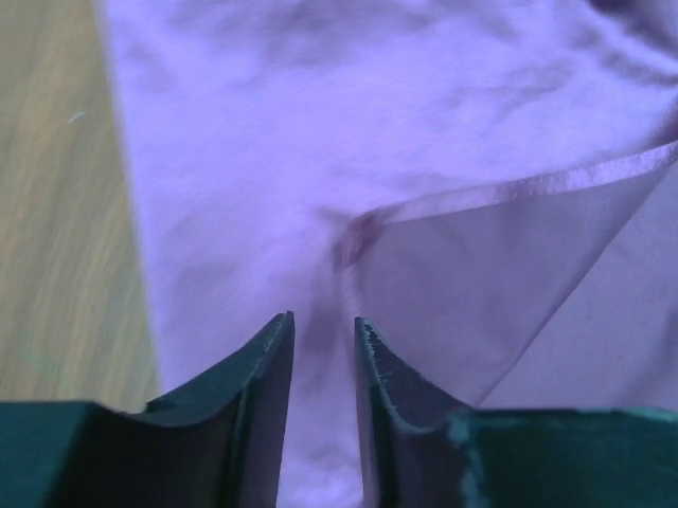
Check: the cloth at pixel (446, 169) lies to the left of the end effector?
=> nope
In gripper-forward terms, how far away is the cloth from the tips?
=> Close to 6.6 cm.
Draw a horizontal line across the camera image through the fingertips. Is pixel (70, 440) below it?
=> Yep.
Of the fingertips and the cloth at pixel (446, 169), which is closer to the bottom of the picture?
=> The fingertips are nearer the bottom of the picture than the cloth at pixel (446, 169).
